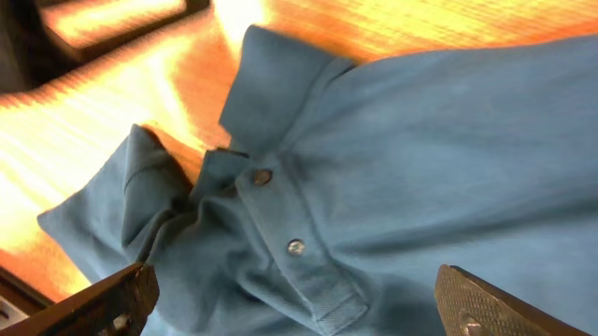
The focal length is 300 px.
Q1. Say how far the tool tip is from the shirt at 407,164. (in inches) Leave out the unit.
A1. 5.3

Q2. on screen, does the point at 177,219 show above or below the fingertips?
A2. above

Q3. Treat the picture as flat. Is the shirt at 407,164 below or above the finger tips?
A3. above

